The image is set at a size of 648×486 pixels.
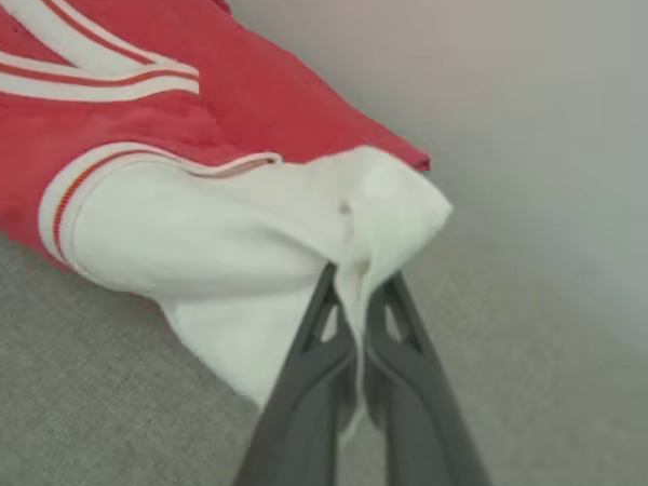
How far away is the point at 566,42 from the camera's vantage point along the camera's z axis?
346 millimetres

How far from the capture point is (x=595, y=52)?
1.116 ft

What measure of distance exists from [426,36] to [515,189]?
0.145m

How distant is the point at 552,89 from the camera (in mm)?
371

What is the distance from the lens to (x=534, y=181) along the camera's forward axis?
0.424m

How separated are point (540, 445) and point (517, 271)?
0.099 meters

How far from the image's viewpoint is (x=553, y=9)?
33.9 cm

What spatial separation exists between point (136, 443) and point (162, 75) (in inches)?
6.31

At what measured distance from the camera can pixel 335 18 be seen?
0.430m

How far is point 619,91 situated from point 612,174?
6.6cm

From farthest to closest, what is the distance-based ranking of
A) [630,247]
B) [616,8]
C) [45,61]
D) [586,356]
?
[630,247]
[616,8]
[586,356]
[45,61]

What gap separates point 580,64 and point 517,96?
0.162 feet

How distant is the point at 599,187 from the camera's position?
0.396 m

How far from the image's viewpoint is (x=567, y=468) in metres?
0.235

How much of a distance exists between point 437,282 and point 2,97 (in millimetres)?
209

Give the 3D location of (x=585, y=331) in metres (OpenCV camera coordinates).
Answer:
(0.149, 0.050, 0.292)

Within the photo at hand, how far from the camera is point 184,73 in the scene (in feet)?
0.824

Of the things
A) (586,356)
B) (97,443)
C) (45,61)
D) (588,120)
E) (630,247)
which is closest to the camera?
(97,443)

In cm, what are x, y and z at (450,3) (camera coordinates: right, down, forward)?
(9.1, -17.2, 37.3)

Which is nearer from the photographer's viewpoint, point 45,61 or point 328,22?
point 45,61

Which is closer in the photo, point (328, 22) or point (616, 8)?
point (616, 8)

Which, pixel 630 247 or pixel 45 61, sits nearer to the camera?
pixel 45 61

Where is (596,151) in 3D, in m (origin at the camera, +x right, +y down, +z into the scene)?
(0.203, -0.068, 0.381)
